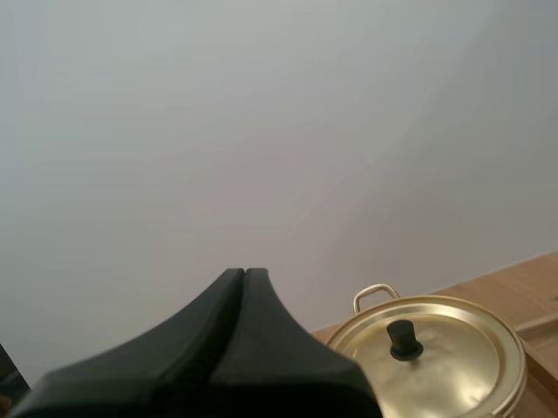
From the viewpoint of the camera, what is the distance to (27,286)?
0.496m

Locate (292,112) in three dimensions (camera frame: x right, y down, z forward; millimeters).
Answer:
(10, -126, 448)

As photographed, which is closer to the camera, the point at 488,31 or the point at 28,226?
the point at 488,31

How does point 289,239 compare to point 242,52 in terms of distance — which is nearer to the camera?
point 242,52

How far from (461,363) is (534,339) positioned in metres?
0.141

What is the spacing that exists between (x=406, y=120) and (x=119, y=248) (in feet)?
1.444

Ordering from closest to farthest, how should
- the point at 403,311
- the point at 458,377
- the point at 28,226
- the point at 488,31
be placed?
the point at 458,377 → the point at 403,311 → the point at 488,31 → the point at 28,226

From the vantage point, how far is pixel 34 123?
44.5 cm

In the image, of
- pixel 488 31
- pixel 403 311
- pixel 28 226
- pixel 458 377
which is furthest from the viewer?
pixel 28 226

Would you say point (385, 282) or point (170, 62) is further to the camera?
point (385, 282)

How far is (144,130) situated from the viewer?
450mm

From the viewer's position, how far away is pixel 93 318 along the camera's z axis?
51.0 cm

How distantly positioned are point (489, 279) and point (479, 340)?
0.781 feet

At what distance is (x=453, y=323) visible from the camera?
0.313m

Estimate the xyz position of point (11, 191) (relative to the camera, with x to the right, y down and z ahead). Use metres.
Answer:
(-0.379, -0.023, 0.465)

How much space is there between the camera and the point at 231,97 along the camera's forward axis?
44.3 cm

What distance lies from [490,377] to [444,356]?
0.035 metres

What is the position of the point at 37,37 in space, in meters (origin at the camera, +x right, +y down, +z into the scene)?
(-0.310, -0.215, 0.421)

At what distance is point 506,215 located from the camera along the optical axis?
480mm

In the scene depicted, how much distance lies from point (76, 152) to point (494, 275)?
0.612m

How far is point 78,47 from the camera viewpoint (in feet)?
1.395

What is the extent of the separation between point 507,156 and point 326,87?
26.8cm

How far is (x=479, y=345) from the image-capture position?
276mm
